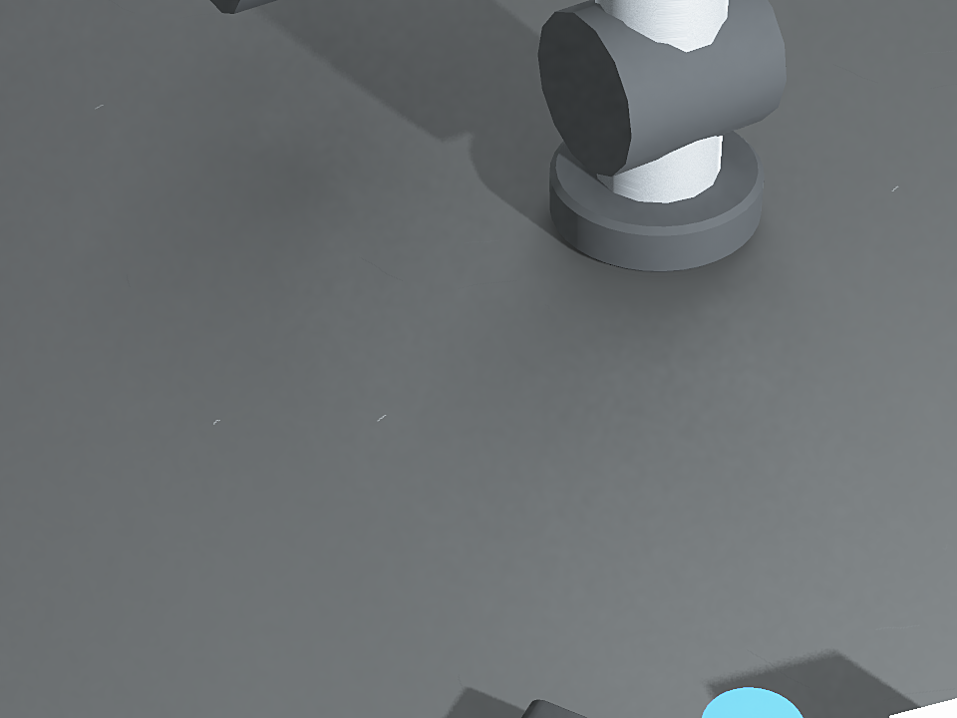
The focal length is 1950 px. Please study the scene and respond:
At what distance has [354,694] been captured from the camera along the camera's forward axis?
95.3cm

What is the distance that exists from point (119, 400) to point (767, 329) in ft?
1.25

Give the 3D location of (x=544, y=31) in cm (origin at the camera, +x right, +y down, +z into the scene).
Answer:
(4.0, -19.6, 116.7)

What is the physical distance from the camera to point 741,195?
1194mm

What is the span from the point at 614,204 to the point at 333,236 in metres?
0.18

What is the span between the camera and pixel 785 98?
1.34 metres

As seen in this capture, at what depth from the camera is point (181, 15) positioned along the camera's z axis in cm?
143.9

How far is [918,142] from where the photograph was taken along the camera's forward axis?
1293 millimetres

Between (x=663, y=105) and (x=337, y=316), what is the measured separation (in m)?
0.23

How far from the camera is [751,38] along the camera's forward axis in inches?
44.87

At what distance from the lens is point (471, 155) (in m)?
1.29

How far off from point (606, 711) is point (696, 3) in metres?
0.41

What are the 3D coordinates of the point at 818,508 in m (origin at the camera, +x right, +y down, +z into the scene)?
(0.182, 0.079, 1.041)

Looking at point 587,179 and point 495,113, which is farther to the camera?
point 495,113

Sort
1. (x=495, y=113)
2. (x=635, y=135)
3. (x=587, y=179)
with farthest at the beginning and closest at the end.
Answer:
(x=495, y=113) > (x=587, y=179) > (x=635, y=135)

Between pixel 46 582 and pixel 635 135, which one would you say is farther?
pixel 635 135

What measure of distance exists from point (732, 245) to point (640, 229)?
0.06 metres

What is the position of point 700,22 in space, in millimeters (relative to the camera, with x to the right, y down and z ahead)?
(127, -192, 1116)

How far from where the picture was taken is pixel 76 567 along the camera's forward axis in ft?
3.35

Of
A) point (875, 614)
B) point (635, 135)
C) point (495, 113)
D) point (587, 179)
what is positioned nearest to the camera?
point (875, 614)

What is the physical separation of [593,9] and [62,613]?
45.4 cm

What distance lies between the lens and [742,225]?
1195 millimetres
